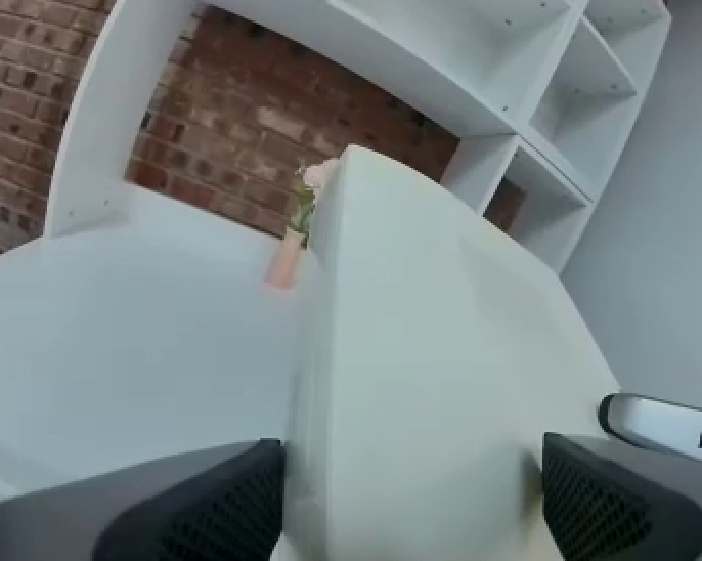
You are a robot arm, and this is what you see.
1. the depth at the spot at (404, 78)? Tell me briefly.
Somewhere near 542 mm.
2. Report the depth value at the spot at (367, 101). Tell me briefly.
Estimated at 725 mm.
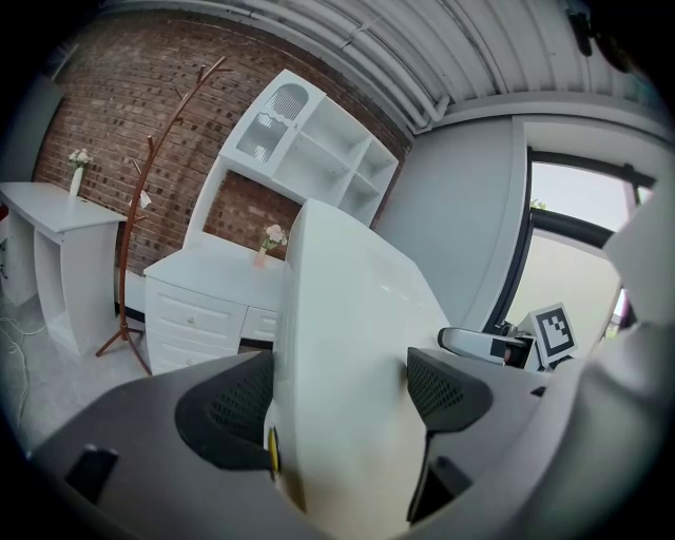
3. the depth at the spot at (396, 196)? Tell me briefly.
Somewhere near 1419 mm.
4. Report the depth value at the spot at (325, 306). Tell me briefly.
Estimated at 90 mm.
